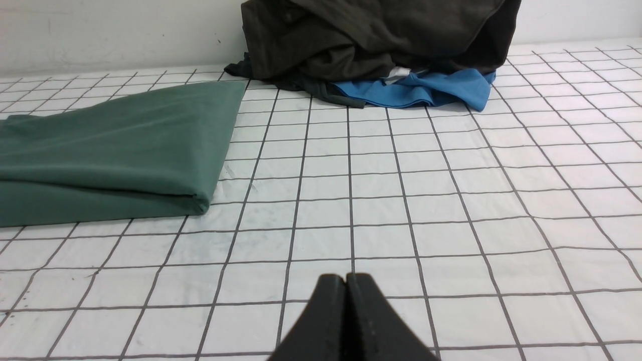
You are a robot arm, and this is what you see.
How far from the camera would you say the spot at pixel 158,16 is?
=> ~70.9cm.
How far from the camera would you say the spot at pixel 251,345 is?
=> ~28.2cm.
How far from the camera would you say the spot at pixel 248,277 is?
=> ~33.2cm.
